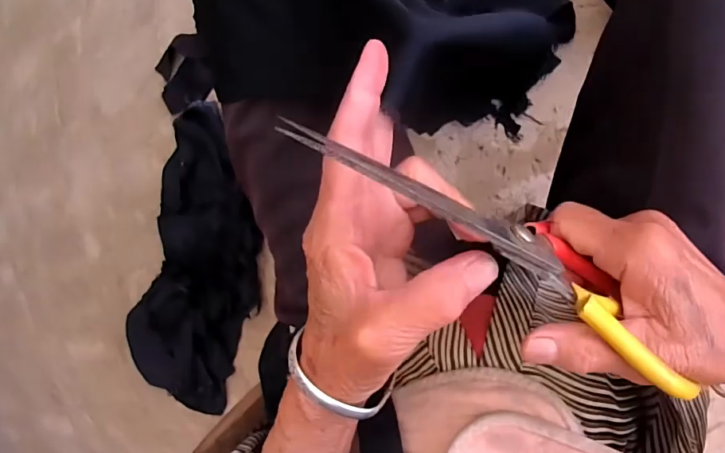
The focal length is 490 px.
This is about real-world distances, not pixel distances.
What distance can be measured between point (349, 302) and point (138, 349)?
3.119 feet

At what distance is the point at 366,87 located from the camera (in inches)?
7.97

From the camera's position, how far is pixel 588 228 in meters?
0.20

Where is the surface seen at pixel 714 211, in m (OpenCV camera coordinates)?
(0.231, -0.018, 0.265)

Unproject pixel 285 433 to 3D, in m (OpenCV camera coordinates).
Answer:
(-0.045, 0.108, 0.246)

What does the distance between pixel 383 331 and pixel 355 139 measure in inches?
3.11

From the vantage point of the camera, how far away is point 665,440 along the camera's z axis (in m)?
0.25

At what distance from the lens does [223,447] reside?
13.44 inches

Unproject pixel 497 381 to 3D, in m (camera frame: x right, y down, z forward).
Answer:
(0.079, 0.093, 0.274)

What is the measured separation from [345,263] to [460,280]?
0.156 feet

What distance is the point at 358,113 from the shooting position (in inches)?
7.96

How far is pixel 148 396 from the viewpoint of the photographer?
3.439 feet

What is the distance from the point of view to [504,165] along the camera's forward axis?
0.73m

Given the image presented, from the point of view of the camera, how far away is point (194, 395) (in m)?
0.94

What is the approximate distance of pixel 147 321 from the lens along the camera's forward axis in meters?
0.92
